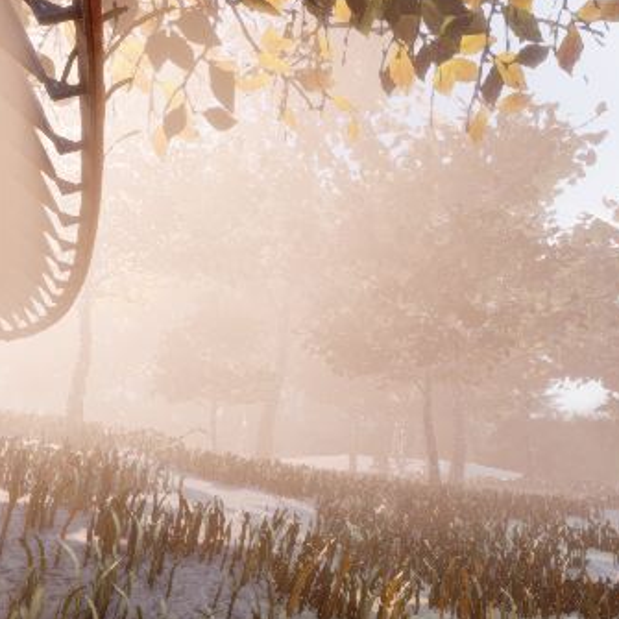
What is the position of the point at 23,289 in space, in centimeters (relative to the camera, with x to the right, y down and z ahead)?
(-591, -31, 1229)

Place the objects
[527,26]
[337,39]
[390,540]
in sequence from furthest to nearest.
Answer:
[337,39] → [390,540] → [527,26]

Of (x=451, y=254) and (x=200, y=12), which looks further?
(x=451, y=254)

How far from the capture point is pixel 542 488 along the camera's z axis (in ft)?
211

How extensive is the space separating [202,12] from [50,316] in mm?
7800

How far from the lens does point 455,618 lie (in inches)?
418

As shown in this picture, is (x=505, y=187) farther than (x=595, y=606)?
Yes

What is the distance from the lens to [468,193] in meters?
49.9

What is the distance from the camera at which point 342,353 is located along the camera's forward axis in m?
41.1

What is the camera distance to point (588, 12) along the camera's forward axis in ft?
34.2

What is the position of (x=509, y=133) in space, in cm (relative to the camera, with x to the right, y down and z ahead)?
(1757, -1471, 5702)

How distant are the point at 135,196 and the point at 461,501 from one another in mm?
24634

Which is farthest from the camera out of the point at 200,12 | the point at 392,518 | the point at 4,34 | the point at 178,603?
the point at 392,518

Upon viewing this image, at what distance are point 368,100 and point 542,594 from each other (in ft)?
154

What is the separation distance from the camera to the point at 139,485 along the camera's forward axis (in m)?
18.6

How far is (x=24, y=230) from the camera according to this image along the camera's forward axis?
991 centimetres

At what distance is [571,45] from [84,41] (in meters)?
6.45

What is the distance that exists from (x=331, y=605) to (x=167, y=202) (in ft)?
83.5

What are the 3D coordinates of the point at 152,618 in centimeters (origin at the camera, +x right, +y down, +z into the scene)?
(-198, 389, 678)

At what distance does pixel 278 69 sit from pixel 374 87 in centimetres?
4638

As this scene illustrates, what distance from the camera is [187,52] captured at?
8.96 m

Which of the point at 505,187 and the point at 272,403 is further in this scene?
the point at 505,187

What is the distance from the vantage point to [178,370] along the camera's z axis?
45.5 metres
